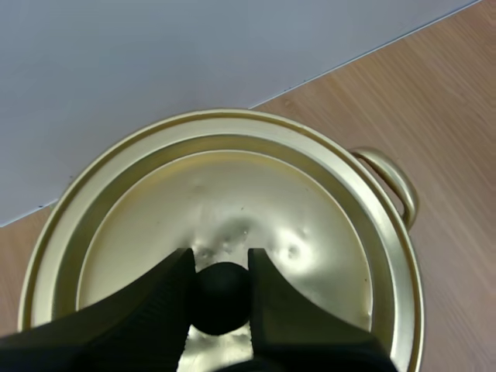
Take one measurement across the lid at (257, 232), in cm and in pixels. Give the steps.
Real size ≈ 15.7 cm
Opposite edges: (53, 211), (411, 249)
Size in the image = √((411 − 53)² + (249 − 211)²) = 360 px
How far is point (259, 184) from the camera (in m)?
0.148
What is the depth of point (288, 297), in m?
0.078
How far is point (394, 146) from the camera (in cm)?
24.9
